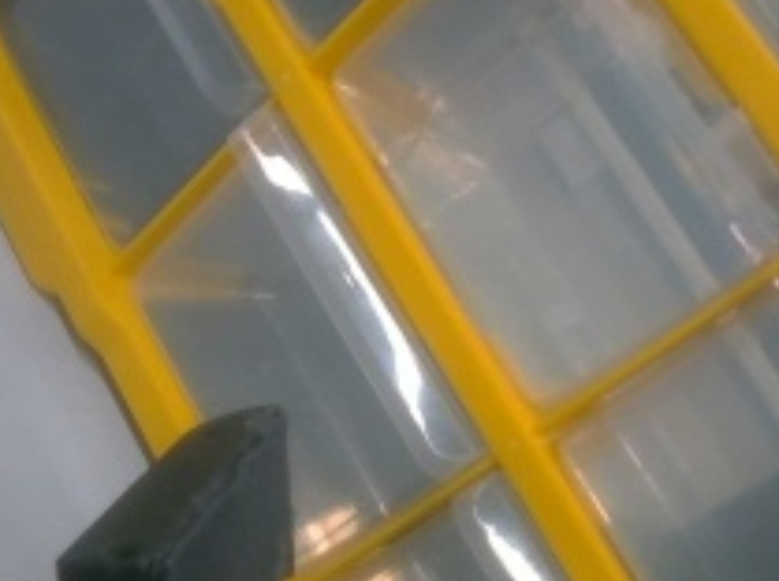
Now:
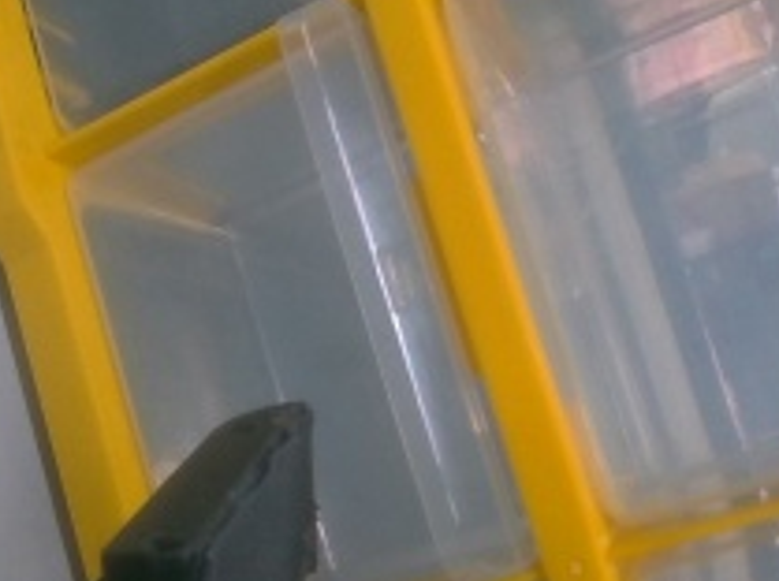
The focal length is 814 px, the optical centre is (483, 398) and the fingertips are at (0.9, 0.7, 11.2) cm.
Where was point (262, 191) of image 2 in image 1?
[269, 255]
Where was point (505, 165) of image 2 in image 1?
[406, 183]
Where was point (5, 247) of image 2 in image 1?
[99, 341]
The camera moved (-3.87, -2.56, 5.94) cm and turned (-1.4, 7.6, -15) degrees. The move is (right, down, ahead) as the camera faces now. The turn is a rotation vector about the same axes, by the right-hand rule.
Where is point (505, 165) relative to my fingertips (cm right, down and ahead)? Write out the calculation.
In image 1: (406, 183)
Lens distortion: small
Corrected for the turn = (406, 183) rotated by (1.4, -7.6, 15) degrees = (358, 131)
Parallax in x = 358 − 505 = -147 px
Pixels from centre = 358 − 483 = -125 px
Depth = (focal length × move right − pixels from centre × move ahead) ÷ parallax = (814 × (-3.87) − (-125) × 5.94) ÷ (-147) = (-3150.18 − (-742.5)) ÷ (-147) = -2407.68 ÷ (-147) = 16.4 cm
Right of the camera = (x − centre x) × depth ÷ focal length = (505 − 483) × 16.4 ÷ 814 = 0.4 cm
Down from the camera = (y − centre y) × depth ÷ focal length = (165 − 398) × 16.4 ÷ 814 = -4.7 cm
Offset = (right, down, depth) − fingertips = (0.4, -4.7, 16.4) − (0.9, 0.7, 11.2) = (-0.5, -5.4, 5.2) cm
Would closing now pinch that exact spot? no
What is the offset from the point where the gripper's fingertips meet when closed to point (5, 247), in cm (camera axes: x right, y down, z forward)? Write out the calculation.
In image 1: (99, 341)
Lens distortion: small
Corrected for the turn = (99, 341) rotated by (1.4, -7.6, 15) degrees = (-9, 196)
Parallax in y = 196 − 247 = -51 px
Pixels from centre = 196 − 398 = -202 px
Depth = (focal length × move down − pixels from centre × move ahead) ÷ parallax = (814 × (-2.56) − (-202) × 5.94) ÷ (-51) = (-2083.84 − (-1199.88)) ÷ (-51) = -883.96 ÷ (-51) = 17.3 cm
Right of the camera = (x − centre x) × depth ÷ focal length = (5 − 483) × 17.3 ÷ 814 = -10.2 cm
Down from the camera = (y − centre y) × depth ÷ focal length = (247 − 398) × 17.3 ÷ 814 = -3.2 cm
Offset = (right, down, depth) − fingertips = (-10.2, -3.2, 17.3) − (0.9, 0.7, 11.2) = (-11.1, -3.9, 6.1) cm
Would closing now pinch that exact spot? no
